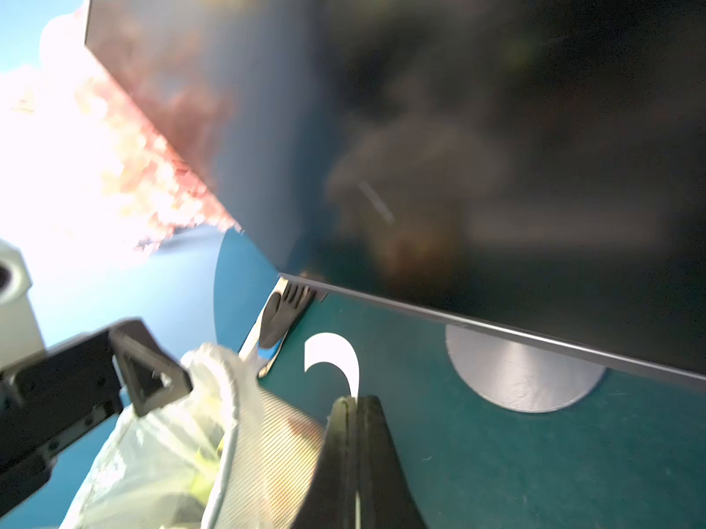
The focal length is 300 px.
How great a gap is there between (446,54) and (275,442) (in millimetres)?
353

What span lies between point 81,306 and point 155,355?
1.993 feet

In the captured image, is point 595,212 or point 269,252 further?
point 269,252

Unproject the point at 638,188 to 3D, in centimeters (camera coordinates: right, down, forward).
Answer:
(12.4, -3.1, 13.1)

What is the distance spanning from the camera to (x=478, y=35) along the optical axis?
0.124m

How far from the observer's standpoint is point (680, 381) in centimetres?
18.3

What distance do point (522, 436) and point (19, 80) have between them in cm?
74.3

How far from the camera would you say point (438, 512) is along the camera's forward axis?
1.268 ft

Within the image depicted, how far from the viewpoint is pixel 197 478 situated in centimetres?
41.8

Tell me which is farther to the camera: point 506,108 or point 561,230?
point 561,230

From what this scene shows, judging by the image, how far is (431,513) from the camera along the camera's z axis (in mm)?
391

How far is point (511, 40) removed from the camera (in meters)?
0.119

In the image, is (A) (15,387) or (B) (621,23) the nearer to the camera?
(B) (621,23)

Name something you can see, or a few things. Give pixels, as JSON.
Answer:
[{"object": "note", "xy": [336, 355]}]

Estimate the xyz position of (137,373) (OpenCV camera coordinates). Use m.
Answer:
(-0.156, 0.072, 0.213)

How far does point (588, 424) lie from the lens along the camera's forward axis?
348 millimetres

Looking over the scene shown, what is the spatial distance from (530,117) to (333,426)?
0.145m

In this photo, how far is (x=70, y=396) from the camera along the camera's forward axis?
188mm
